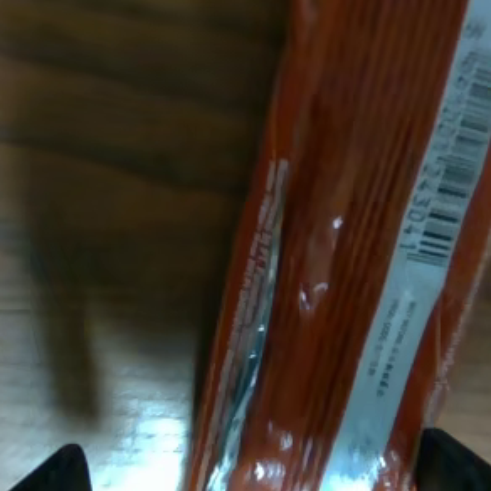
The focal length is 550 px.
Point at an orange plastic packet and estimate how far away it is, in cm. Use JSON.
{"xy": [416, 73], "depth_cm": 8.0}
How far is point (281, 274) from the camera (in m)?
0.086
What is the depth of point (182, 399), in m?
0.107
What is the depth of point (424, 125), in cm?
8.1
